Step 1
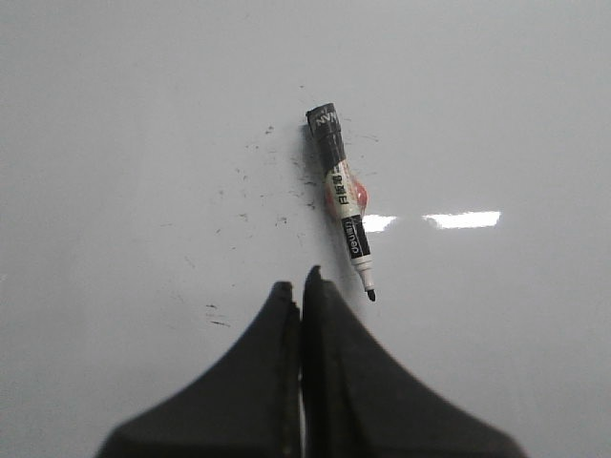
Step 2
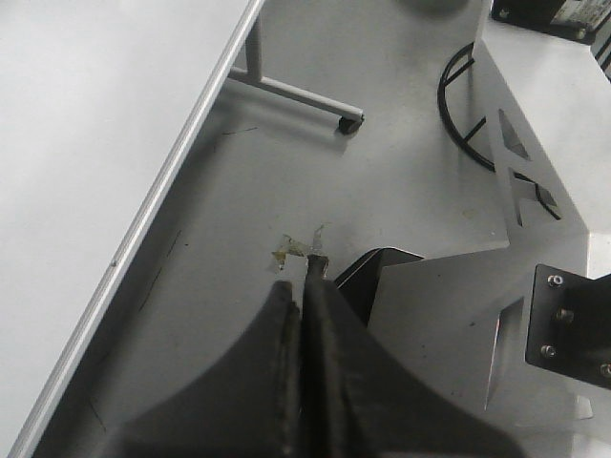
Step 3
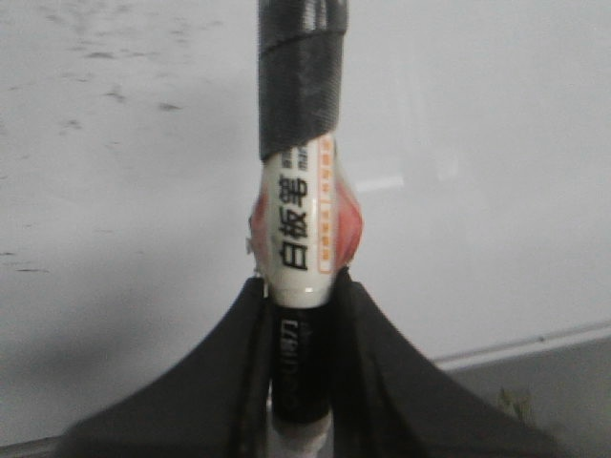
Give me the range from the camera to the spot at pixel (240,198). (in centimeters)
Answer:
~24 centimeters
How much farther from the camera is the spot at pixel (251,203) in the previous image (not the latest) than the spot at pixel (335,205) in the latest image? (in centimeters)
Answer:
104 centimeters
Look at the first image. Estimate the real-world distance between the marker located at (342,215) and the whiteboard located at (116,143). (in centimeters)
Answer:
~18 centimeters
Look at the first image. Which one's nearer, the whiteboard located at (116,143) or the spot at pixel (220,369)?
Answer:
The spot at pixel (220,369)
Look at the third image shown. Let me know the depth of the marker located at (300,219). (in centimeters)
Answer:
~10 centimeters
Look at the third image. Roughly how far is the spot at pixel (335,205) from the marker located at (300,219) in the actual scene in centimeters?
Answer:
~1 centimeter
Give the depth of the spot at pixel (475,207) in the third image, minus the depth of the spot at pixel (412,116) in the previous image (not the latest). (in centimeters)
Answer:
-101 centimeters
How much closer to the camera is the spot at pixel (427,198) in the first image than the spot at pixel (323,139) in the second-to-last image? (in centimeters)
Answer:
88 centimeters
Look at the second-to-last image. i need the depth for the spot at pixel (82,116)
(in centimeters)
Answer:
~37 centimeters
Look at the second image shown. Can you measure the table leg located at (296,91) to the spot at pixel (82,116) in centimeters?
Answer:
~85 centimeters
